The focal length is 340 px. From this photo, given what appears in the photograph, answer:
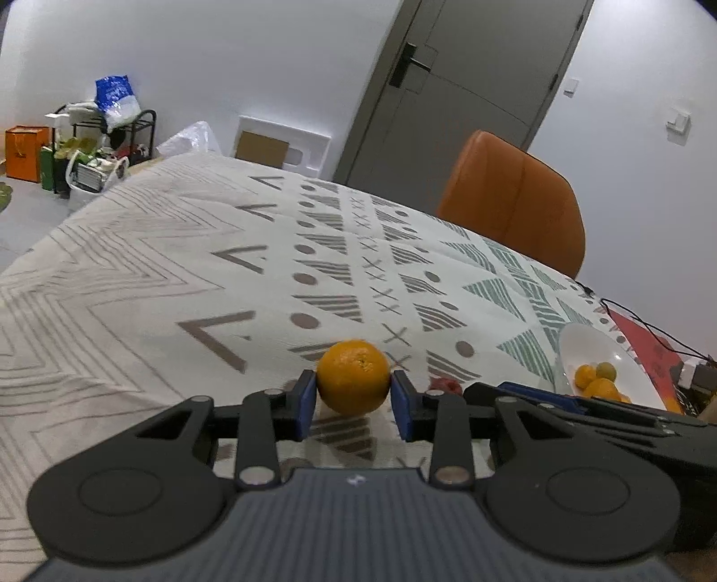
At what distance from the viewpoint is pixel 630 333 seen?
47.9 centimetres

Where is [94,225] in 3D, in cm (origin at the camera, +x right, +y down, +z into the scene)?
(-21.2, -5.9, 20.5)

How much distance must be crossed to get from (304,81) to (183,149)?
2.042 feet

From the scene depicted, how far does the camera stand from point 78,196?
3.451 ft

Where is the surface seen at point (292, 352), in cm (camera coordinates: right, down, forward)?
(-3.6, 3.0, 18.6)

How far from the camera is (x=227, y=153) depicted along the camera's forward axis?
1.442 m

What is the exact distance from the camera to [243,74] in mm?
1221

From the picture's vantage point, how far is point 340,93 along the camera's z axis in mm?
1321

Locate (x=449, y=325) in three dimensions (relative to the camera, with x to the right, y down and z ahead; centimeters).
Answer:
(7.3, 2.1, 25.5)

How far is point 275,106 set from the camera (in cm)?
134.1

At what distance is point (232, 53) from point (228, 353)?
1600 mm

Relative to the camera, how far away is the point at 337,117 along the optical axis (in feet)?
4.575

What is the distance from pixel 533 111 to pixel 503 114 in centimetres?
18.4

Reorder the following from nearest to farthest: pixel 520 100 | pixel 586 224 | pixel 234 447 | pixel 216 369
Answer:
pixel 234 447, pixel 216 369, pixel 586 224, pixel 520 100

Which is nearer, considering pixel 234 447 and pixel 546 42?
pixel 234 447

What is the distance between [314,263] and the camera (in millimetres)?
264

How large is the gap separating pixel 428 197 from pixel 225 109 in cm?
111.6

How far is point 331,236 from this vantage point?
1.026 ft

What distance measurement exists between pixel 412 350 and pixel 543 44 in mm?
1827

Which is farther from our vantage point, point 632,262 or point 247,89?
point 247,89

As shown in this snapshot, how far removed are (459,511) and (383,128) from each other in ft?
5.323

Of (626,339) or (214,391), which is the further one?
(626,339)

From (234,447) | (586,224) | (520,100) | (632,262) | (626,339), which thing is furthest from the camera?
(520,100)
